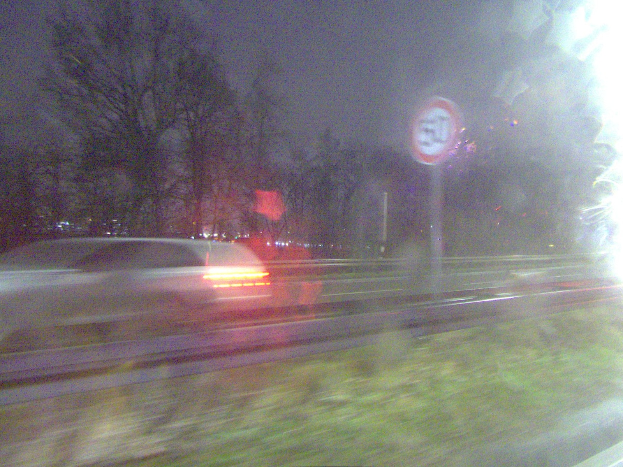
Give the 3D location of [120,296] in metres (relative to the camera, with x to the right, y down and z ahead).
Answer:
(-2.58, 0.82, 5.35)

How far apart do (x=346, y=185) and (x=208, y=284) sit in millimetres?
41726

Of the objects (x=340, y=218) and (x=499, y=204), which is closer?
(x=340, y=218)

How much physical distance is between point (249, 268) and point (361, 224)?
13.1m

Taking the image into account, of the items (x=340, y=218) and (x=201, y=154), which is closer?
(x=340, y=218)

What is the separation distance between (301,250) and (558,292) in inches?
589

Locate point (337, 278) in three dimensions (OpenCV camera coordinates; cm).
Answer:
(104, 175, 1534)

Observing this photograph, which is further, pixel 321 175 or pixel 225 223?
pixel 321 175

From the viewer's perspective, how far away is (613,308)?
650cm

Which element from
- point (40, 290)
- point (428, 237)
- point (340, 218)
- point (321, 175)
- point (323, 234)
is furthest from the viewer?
point (321, 175)

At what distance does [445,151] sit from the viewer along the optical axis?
168 inches

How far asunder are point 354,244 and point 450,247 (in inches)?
505

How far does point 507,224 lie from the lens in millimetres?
28849

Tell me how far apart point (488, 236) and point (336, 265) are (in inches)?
636

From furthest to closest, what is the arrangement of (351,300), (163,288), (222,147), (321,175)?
1. (321,175)
2. (222,147)
3. (351,300)
4. (163,288)

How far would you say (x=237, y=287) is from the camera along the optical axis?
612 cm

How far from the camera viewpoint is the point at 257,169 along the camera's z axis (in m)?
22.2

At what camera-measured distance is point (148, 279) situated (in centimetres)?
554

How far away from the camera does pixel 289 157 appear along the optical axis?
23479 mm

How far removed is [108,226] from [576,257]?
33.9 m

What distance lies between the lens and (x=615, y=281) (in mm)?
7153

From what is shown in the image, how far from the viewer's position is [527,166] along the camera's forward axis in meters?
29.8

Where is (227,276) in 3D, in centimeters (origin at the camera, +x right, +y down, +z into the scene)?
(-130, 65, 605)
